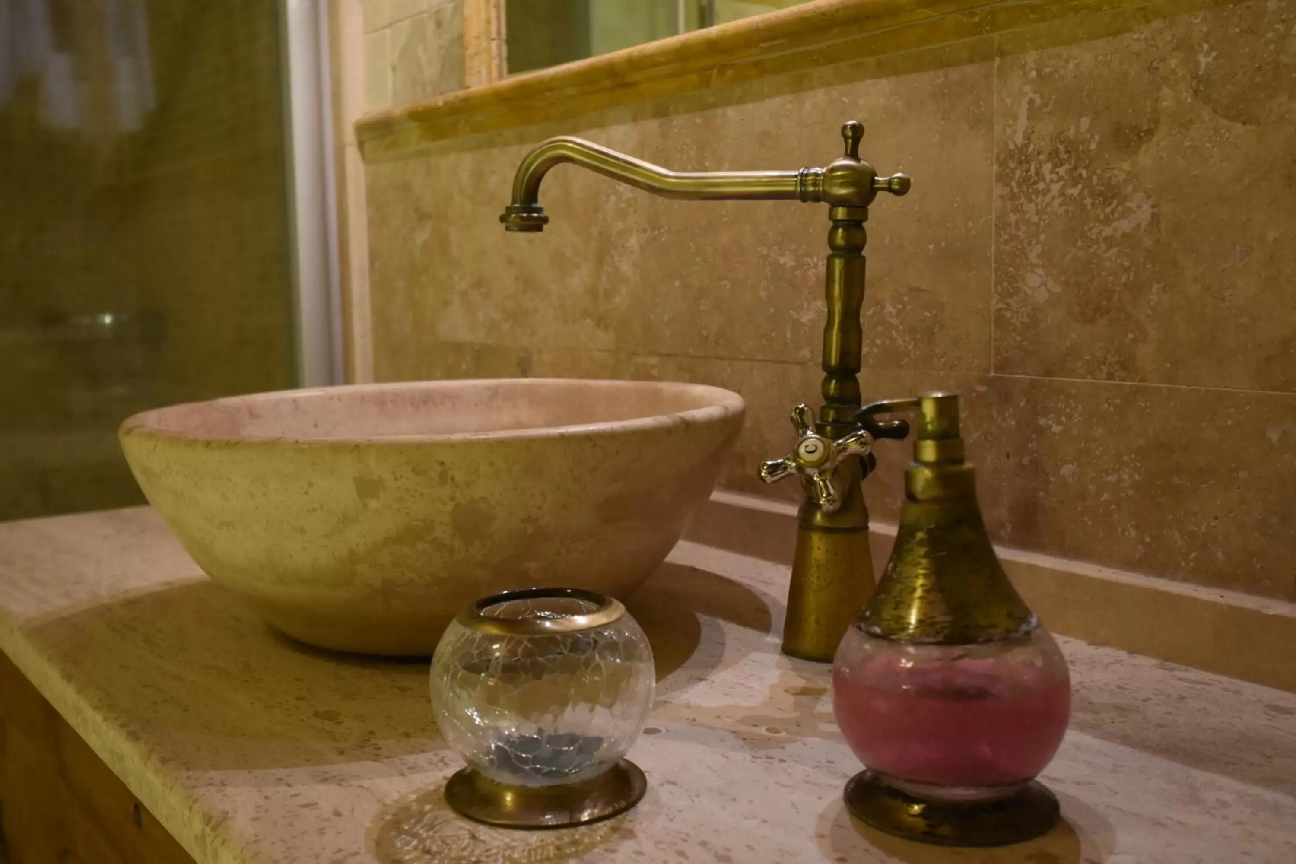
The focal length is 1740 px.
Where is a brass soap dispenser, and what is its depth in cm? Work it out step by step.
Location: (949, 665)
Edges: (925, 397), (964, 843)
Apparent size = sqrt((964 - 925)^2 + (843 - 397)^2) = 448 px
True size ≈ 20.0 cm
Depth = focal length * true size / apparent size = 1740 * 20.0 / 448 = 77.7 cm
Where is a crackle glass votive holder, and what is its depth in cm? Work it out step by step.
Location: (543, 707)
Edges: (538, 827), (548, 588)
Apparent size = sqrt((548 - 538)^2 + (827 - 588)^2) = 239 px
True size ≈ 11.0 cm
Depth = focal length * true size / apparent size = 1740 * 11.0 / 239 = 80.1 cm
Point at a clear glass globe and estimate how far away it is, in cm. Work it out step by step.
Location: (951, 711)
Edges: (832, 703), (1068, 716)
Apparent size = sqrt((1068 - 832)^2 + (716 - 703)^2) = 236 px
True size ≈ 10.4 cm
Depth = focal length * true size / apparent size = 1740 * 10.4 / 236 = 76.7 cm
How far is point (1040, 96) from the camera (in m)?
1.048
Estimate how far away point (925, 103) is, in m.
1.113
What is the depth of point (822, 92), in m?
1.177
